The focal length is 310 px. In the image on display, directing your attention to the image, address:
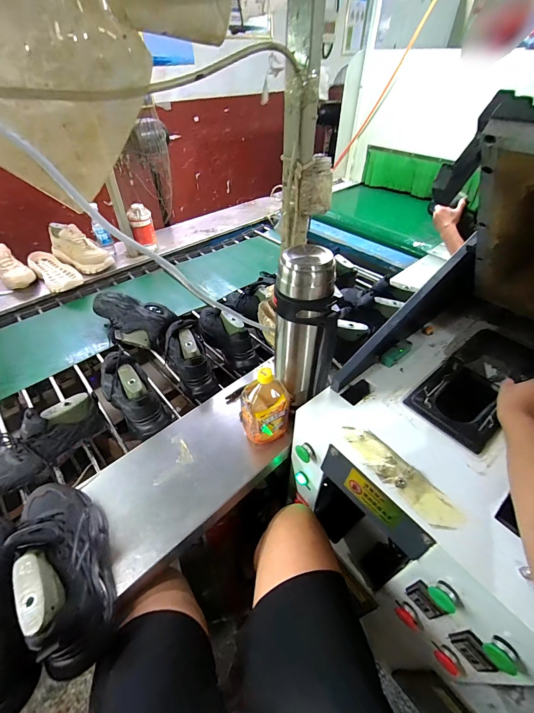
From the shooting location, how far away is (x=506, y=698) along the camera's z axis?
24.30 inches

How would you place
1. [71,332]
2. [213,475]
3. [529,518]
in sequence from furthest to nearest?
[71,332]
[213,475]
[529,518]

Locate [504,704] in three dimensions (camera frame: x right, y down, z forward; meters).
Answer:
(0.469, 0.685, 0.613)

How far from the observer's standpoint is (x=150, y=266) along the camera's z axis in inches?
56.89

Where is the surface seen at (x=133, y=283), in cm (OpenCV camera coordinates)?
(-60.3, -32.9, 140.2)

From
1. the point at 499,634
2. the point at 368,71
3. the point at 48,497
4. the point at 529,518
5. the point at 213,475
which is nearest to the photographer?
the point at 529,518

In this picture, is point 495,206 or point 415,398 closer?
point 495,206

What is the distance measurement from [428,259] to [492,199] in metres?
1.14

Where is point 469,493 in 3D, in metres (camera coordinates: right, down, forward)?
(0.333, 0.224, 0.510)

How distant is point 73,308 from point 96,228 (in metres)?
0.45

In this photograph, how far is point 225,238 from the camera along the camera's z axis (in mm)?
1755

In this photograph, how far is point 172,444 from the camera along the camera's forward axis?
732 mm

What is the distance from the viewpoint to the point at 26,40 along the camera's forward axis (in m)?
0.24

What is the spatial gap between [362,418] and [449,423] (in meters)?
0.16

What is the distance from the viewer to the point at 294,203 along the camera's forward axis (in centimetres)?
58.2

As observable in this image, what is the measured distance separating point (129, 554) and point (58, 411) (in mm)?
350

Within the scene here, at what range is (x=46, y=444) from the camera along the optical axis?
27.51 inches

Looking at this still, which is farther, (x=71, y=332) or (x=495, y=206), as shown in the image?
(x=71, y=332)

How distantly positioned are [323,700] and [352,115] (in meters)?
2.98

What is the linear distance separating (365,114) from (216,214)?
1330 millimetres

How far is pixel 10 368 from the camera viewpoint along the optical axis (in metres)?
0.98

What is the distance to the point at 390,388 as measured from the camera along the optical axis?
67.1 cm
